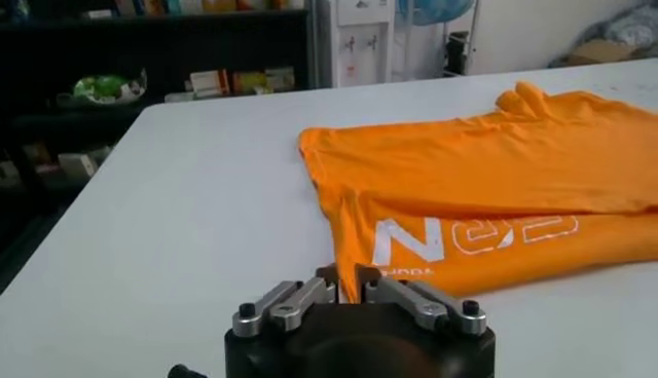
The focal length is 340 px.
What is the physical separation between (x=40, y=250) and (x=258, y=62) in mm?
1651

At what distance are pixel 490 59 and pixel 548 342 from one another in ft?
7.369

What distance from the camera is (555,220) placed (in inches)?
12.08

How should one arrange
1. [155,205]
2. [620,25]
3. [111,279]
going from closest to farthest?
[111,279]
[155,205]
[620,25]

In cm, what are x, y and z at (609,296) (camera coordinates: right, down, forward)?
(20.5, 7.7, 24.8)

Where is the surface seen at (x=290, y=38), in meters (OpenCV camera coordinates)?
(-0.217, -0.800, 1.753)

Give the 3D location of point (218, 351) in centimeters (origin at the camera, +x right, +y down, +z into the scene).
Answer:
(-7.5, 10.6, 22.2)

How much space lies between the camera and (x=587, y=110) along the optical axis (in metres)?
0.520

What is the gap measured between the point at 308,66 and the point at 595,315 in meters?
1.748

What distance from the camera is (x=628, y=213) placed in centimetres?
32.2

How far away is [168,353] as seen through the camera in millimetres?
222

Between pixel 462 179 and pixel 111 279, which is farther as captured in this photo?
pixel 462 179

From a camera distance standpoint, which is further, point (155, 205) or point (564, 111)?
point (564, 111)

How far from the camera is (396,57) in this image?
1944mm

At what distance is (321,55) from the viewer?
65.32 inches

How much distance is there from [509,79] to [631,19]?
2.089 meters

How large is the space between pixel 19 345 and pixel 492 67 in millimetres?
2424

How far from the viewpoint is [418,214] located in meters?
0.324

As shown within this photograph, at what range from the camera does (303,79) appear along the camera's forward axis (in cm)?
185.7

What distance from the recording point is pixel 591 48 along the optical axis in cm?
204.5

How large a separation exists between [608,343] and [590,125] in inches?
15.22

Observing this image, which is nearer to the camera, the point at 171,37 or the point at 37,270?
the point at 37,270

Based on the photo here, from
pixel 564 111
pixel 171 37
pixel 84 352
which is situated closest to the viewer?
pixel 84 352
